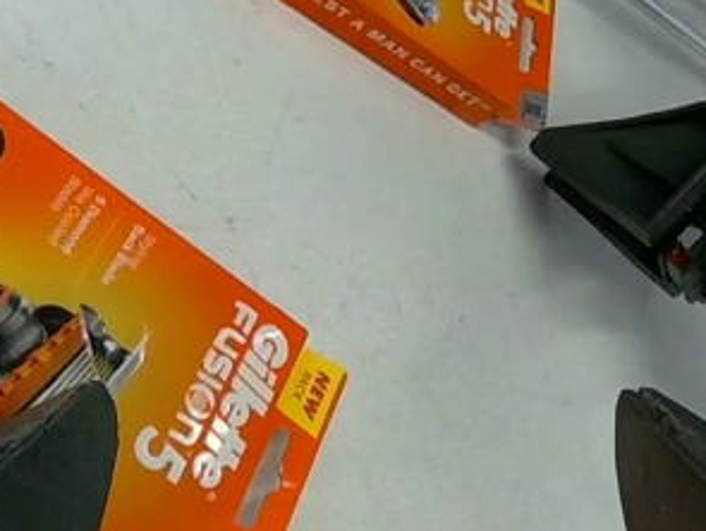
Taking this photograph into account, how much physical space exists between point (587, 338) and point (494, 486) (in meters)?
0.104

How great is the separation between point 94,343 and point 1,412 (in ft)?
0.108

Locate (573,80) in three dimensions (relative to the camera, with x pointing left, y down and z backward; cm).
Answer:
(-11.9, -10.0, -50.7)

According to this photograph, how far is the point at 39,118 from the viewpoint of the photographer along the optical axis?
309 mm

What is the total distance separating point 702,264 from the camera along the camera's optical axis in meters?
0.387

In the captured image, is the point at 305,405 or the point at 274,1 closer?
the point at 305,405

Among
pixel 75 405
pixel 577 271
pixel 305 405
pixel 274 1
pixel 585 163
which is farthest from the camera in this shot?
pixel 577 271

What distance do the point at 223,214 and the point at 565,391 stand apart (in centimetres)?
18.8

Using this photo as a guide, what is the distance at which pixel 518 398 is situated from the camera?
1.352 feet

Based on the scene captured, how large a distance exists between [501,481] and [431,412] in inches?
1.81

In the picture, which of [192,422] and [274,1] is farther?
[274,1]

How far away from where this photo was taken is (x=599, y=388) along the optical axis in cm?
44.9

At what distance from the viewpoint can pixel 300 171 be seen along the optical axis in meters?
0.371

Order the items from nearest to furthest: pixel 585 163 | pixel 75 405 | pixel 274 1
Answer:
pixel 75 405 < pixel 274 1 < pixel 585 163

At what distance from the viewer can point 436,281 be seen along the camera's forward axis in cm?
40.1

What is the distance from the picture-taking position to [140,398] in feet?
0.904

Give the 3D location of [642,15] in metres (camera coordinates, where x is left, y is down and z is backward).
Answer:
(-0.178, -0.153, -0.573)

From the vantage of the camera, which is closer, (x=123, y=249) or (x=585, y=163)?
(x=123, y=249)

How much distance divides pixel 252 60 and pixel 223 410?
0.485ft

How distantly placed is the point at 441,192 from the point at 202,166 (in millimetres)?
119

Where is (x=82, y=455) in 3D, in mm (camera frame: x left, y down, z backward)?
(38, 27, -135)

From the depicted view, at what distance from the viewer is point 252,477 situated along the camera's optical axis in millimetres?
291

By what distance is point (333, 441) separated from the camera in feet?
1.131
